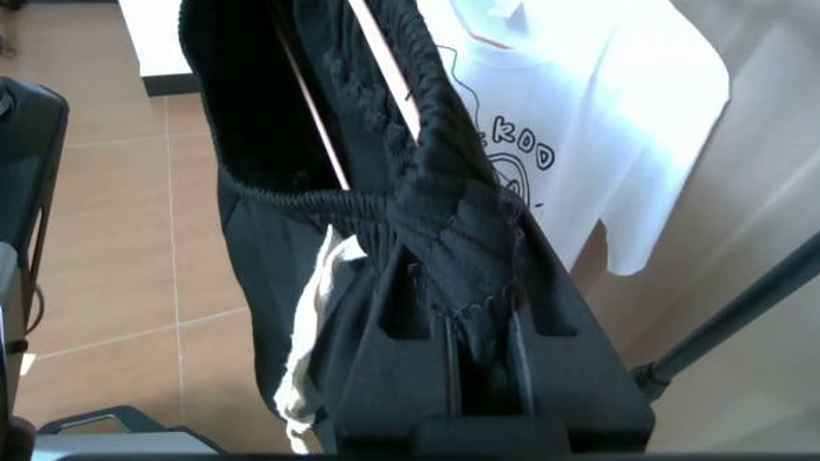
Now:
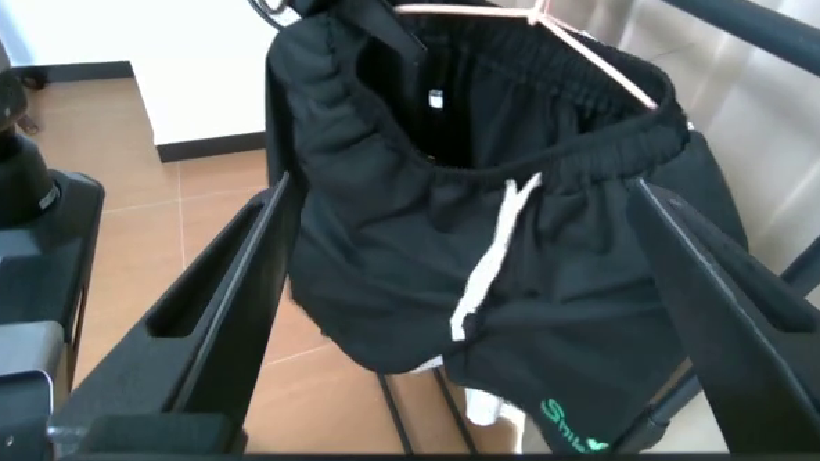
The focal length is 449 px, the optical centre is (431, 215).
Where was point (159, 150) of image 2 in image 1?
[146, 82]
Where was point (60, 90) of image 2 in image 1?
[38, 12]
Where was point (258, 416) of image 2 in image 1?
[244, 356]
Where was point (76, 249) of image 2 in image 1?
[34, 168]
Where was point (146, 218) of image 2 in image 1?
[131, 153]
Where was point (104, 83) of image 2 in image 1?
[86, 8]
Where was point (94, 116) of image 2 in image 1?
[76, 43]
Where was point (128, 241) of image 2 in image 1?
[112, 176]
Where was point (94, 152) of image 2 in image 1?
[77, 82]
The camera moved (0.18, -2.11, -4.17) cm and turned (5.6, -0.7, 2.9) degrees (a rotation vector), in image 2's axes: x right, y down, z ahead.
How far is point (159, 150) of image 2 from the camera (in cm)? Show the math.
Match in image 1: (146, 82)
Lens distortion: small
Without the rotation = (146, 82) rotated by (-5.6, 0.7, -2.9) degrees = (155, 143)
Parallax in y = 143 − 150 = -7 px, too small to triangulate
Depth by eye ≈ 196.7 cm
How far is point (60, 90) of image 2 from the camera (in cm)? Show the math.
Match in image 1: (38, 12)
Lens distortion: small
Without the rotation = (38, 12) rotated by (-5.6, 0.7, -2.9) degrees = (53, 83)
Parallax in x = 53 − 60 = -7 px, too small to triangulate
Depth by eye ≈ 220.9 cm
